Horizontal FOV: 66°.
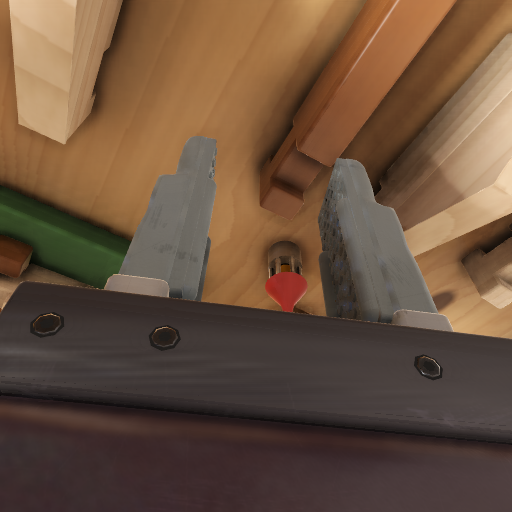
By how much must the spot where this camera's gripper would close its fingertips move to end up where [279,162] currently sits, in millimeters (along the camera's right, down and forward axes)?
(6, -18, 46)

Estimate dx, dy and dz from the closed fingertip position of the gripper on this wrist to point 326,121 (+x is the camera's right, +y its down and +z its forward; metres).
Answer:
(0.025, -0.030, 0.021)

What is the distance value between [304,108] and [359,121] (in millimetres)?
33

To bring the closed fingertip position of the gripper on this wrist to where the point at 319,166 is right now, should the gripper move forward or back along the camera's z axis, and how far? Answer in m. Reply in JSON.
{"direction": "forward", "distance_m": 0.044}

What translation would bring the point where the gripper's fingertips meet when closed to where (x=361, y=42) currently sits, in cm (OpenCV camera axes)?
(3.6, -5.6, 0.6)

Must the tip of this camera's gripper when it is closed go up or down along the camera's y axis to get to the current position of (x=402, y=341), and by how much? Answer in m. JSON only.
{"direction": "down", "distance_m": 0.043}

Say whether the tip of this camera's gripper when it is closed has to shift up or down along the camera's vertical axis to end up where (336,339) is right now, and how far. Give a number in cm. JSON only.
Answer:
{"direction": "down", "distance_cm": 4.2}

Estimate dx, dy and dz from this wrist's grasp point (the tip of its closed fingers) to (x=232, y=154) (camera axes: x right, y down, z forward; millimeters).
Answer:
(-19, -28, 70)

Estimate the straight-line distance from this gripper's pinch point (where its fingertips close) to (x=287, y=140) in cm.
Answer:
5.7

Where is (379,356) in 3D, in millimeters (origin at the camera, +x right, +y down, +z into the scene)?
(20, 17, 66)

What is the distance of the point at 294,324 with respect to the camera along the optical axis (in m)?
0.068

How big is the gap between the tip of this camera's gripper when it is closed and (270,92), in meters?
0.071

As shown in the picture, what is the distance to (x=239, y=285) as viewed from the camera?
11.35 inches

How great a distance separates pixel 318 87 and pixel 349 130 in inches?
1.14

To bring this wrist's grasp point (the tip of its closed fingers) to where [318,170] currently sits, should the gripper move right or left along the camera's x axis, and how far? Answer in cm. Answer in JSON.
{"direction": "right", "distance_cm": 2.5}

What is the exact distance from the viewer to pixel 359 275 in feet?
0.321

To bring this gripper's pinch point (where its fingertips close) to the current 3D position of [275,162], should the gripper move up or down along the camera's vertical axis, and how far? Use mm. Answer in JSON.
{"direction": "up", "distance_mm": 20}

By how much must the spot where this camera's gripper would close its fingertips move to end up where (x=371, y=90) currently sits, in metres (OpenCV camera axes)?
(0.042, -0.039, 0.012)

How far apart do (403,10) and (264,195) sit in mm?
94

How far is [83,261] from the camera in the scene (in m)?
0.251
